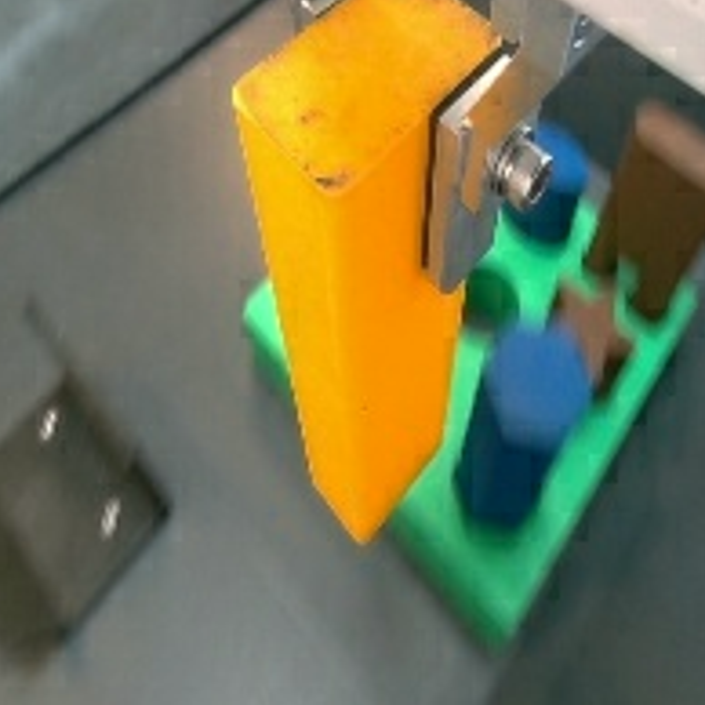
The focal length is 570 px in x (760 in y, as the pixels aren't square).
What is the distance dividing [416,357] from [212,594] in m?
0.249

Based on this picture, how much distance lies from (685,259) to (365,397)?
0.857 ft

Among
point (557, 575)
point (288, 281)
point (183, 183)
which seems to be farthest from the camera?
point (183, 183)

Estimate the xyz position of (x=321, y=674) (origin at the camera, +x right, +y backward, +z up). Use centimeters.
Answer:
(-1.8, -35.3, -14.6)

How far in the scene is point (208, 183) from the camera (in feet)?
1.680

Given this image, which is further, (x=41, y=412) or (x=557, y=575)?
(x=41, y=412)

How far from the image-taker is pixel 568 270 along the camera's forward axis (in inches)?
15.82

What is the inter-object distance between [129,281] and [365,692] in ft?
0.988

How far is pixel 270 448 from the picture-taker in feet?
1.348

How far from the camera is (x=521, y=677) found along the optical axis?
0.330 m

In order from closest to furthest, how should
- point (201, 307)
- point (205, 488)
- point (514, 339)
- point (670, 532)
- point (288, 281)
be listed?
1. point (288, 281)
2. point (514, 339)
3. point (670, 532)
4. point (205, 488)
5. point (201, 307)

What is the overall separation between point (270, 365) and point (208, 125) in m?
0.232

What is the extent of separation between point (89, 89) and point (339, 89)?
19.91 inches

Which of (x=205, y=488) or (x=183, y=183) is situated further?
(x=183, y=183)

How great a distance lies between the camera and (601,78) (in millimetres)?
472

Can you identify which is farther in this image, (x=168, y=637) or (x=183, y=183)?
(x=183, y=183)

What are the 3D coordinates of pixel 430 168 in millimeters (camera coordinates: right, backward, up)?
(17, -124, 31)

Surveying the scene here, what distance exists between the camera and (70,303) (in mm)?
465

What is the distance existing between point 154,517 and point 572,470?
27.0 centimetres

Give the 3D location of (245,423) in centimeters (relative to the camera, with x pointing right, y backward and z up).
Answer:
(-7.8, -41.9, -3.8)

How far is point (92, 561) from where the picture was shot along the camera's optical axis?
1.238ft

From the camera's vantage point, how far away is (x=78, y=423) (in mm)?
413

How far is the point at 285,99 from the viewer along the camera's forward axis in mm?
119
